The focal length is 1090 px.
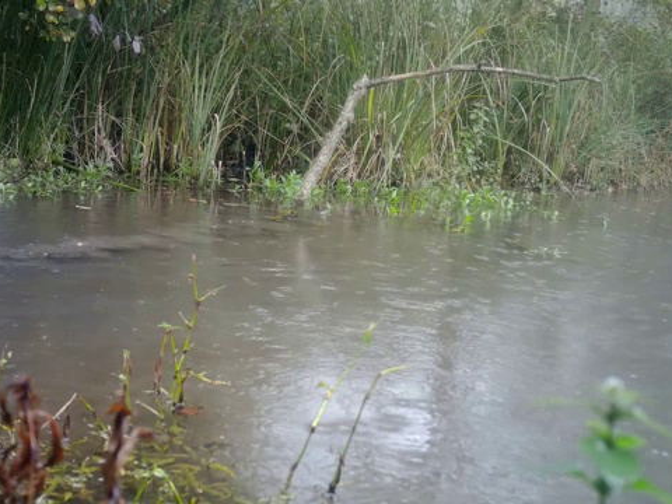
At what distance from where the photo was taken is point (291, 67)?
827 centimetres

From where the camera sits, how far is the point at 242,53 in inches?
317

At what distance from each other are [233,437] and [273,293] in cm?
152

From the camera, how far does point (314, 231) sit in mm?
5663

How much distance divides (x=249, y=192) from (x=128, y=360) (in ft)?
15.1

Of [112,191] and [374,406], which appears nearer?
[374,406]

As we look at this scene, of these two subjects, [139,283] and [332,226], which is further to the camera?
[332,226]

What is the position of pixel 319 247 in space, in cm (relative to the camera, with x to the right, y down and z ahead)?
(-8, -2, 519)

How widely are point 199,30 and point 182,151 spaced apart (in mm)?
861

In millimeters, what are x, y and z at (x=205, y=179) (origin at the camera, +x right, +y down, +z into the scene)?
(-910, -501, 7586)

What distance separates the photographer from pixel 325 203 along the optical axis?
22.4ft

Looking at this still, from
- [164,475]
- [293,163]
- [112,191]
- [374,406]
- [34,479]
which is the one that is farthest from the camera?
[293,163]

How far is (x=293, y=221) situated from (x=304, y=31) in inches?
103

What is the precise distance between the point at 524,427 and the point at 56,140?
5.51 metres

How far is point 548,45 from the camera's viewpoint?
978cm

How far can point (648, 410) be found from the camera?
9.74 feet

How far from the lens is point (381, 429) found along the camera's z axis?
2.69m

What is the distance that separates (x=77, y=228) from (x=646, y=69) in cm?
807

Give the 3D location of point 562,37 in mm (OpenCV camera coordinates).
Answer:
(2047, -1946, 9967)

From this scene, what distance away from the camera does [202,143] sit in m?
8.03

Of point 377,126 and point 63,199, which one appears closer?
point 63,199

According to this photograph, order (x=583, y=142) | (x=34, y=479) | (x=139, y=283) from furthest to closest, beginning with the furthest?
(x=583, y=142) → (x=139, y=283) → (x=34, y=479)

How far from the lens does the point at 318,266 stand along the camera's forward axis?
4664 mm
